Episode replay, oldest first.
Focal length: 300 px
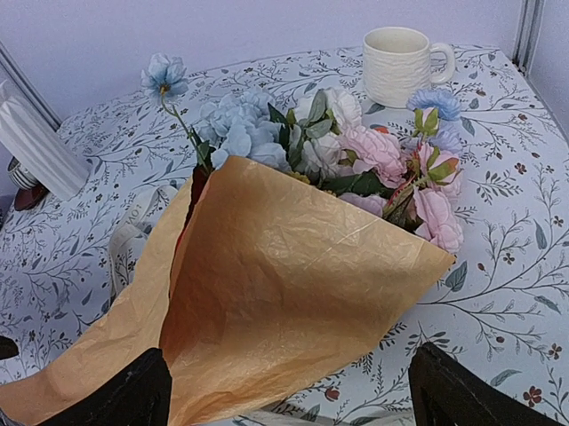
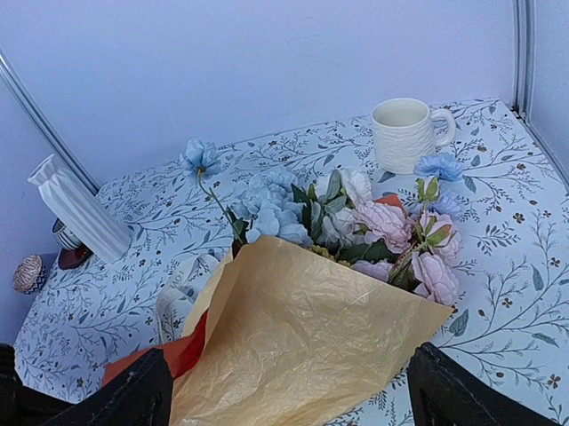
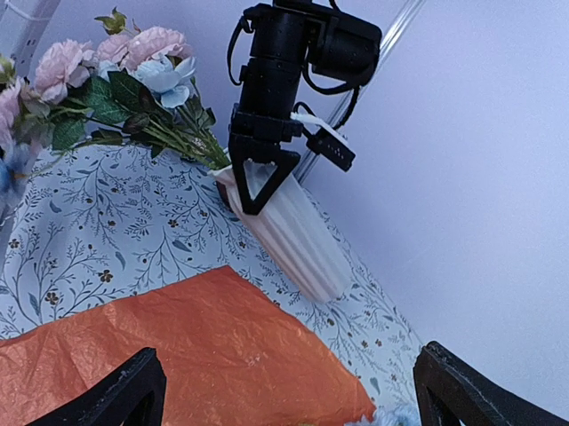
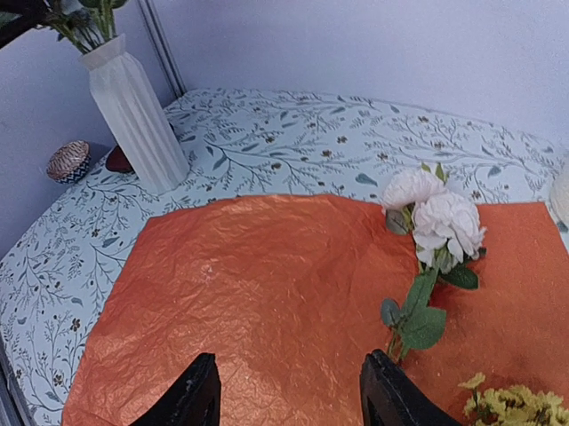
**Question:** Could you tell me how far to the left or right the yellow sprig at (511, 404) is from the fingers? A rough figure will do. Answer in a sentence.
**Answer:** The side offset from the fingertips to the yellow sprig at (511, 404) works out to 17 centimetres to the right.

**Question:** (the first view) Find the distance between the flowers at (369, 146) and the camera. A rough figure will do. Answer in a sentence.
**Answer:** The range from the camera to the flowers at (369, 146) is 25 centimetres.

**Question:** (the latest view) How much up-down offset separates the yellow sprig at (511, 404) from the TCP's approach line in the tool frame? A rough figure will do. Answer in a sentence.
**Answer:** The TCP, moving up or down in the tool frame to center on the yellow sprig at (511, 404), needs to go 10 centimetres down.

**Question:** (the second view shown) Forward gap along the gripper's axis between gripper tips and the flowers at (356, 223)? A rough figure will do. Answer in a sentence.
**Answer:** Looking down the gripper's axis, the fingertips are behind the flowers at (356, 223) by 23 centimetres.

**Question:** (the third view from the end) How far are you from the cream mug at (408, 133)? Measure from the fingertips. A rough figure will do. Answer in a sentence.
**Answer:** The distance from the fingertips to the cream mug at (408, 133) is 37 centimetres.

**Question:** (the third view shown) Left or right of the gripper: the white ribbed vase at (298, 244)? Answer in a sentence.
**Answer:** Measured against the claw, the white ribbed vase at (298, 244) lies right.

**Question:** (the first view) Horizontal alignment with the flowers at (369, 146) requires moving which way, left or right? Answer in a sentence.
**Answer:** To line up with the flowers at (369, 146), the gripper must shift right.

